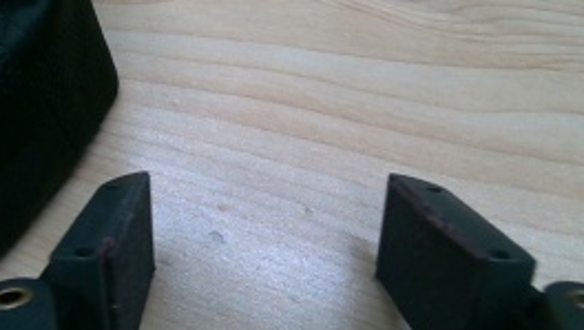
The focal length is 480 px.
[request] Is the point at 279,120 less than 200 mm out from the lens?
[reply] yes
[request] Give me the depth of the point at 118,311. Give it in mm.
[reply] approx. 69 mm
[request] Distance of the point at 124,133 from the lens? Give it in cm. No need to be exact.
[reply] approx. 14 cm
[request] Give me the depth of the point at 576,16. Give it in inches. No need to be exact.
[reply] approx. 7 in
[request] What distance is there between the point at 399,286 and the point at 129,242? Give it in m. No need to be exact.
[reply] approx. 0.05 m
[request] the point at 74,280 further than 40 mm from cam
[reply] yes
